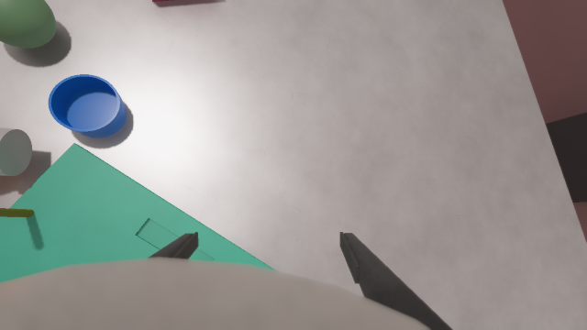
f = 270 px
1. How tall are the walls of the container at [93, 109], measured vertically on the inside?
1.7 cm
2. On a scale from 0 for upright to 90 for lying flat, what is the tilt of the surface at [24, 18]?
37 degrees
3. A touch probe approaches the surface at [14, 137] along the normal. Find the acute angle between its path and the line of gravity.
90 degrees
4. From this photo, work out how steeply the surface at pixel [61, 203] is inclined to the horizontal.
0 degrees
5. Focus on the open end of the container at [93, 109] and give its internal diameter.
4.0 cm
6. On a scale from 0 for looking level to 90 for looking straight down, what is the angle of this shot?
71 degrees
